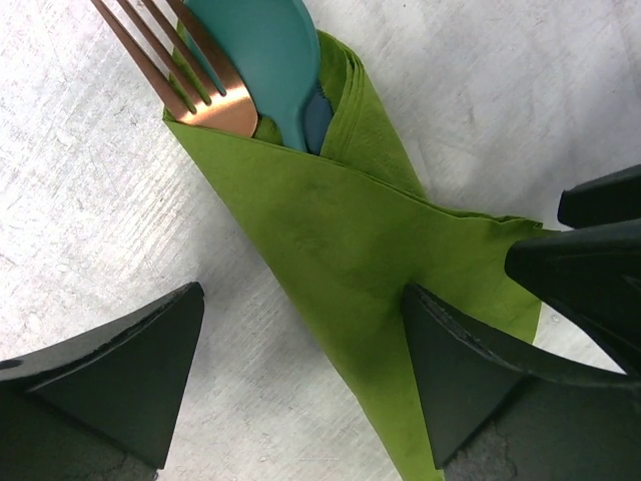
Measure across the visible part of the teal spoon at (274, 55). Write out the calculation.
Actual size ≈ 2.8 cm
Opposite edges: (242, 78), (315, 28)
Size in pixels = √((315 − 242)² + (78 − 28)²) = 88 px
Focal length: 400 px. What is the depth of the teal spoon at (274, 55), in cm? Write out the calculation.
Depth = focal length × actual size ÷ size in pixels = 400 × 2.8 ÷ 88 = 12.7 cm
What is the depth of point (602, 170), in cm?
15.0
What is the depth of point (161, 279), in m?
0.151
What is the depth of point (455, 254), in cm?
14.0
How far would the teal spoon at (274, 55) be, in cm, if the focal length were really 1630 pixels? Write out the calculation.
Depth = focal length × actual size ÷ size in pixels = 1630 × 2.8 ÷ 88 = 51.9 cm
